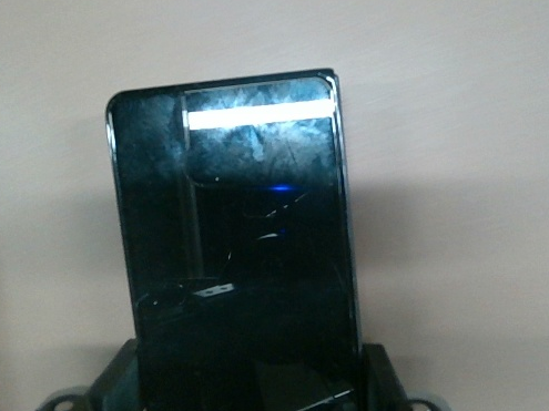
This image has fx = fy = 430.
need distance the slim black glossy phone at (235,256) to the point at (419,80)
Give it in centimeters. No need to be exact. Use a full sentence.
From the slim black glossy phone at (235,256) to the point at (419,80) it is 9 centimeters.
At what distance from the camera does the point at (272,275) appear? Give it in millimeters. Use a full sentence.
The point at (272,275) has a depth from the camera of 126 millimeters.
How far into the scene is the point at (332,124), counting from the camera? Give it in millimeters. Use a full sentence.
The estimated depth of the point at (332,124) from the camera is 120 millimeters.
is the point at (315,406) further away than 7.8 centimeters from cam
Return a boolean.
True
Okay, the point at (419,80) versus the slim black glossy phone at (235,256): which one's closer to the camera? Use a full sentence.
Of the point at (419,80) and the slim black glossy phone at (235,256), the shallower in depth is the slim black glossy phone at (235,256).
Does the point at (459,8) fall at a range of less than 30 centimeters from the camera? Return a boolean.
True
